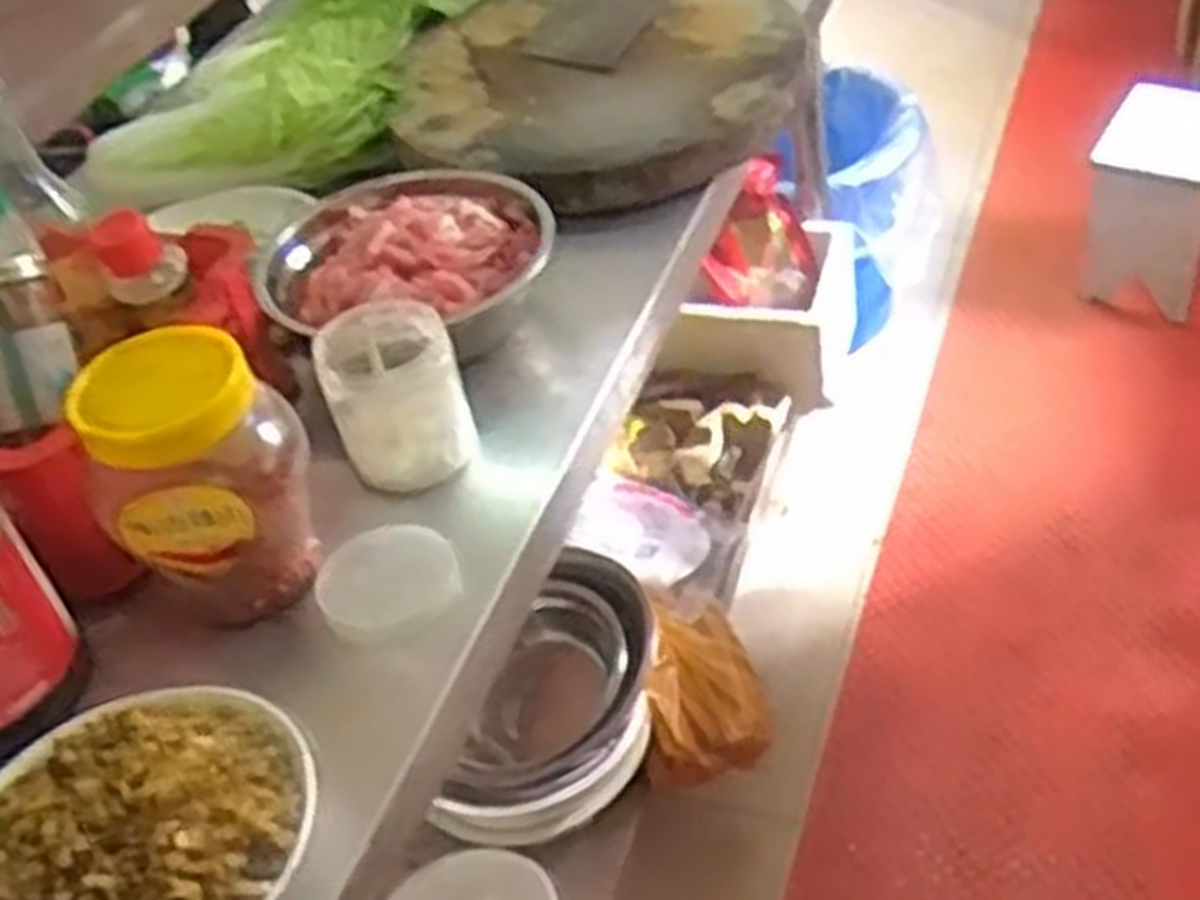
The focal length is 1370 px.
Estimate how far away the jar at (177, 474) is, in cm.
81.3
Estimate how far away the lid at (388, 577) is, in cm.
85.4
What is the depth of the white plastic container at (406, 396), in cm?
92.2
